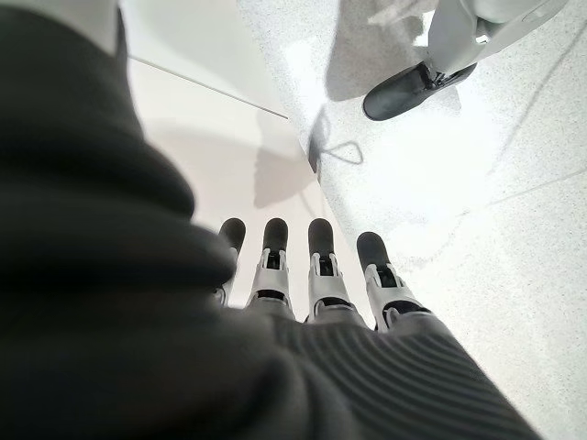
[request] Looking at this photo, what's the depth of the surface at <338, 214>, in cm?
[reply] 57.0 cm
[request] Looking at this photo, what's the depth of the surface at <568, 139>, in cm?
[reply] 42.9 cm
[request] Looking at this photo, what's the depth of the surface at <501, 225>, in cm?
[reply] 48.0 cm
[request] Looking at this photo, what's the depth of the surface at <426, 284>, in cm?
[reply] 53.9 cm
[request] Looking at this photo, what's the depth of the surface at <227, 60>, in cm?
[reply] 32.6 cm
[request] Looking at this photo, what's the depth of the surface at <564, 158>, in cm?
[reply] 43.4 cm
